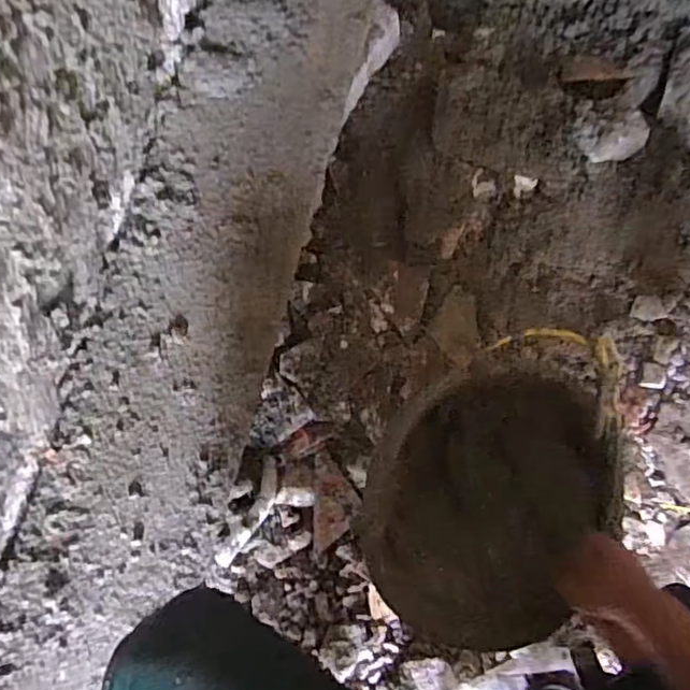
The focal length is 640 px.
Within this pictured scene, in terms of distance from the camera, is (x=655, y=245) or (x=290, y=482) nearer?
(x=290, y=482)

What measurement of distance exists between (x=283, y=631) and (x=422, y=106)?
718mm

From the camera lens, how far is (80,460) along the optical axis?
2.441 ft

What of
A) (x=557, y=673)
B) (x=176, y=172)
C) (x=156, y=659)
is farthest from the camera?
(x=176, y=172)

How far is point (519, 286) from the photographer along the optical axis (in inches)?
34.85

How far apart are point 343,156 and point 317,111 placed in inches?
4.16

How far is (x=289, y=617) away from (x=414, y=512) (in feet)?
0.816

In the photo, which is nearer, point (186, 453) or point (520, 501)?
point (520, 501)

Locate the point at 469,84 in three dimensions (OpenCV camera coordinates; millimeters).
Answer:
(173, -346, 918)

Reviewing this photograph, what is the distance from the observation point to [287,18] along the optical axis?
0.880 metres

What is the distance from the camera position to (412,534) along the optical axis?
2.098ft

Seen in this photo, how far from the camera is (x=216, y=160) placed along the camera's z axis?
0.836 meters

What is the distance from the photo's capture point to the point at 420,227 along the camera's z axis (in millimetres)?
907

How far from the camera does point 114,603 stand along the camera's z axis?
70.5cm

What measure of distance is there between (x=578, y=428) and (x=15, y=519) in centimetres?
61.9

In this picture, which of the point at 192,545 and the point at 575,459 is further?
the point at 192,545

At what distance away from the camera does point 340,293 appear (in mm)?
884

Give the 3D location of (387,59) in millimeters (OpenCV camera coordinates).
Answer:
(64, -384, 946)

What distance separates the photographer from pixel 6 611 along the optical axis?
694 mm

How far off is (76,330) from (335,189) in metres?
0.388

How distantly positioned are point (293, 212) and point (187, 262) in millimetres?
142

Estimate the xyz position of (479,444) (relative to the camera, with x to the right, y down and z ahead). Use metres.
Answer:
(0.148, 0.111, 0.681)

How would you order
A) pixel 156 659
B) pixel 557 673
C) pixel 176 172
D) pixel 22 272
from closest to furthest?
1. pixel 156 659
2. pixel 22 272
3. pixel 557 673
4. pixel 176 172
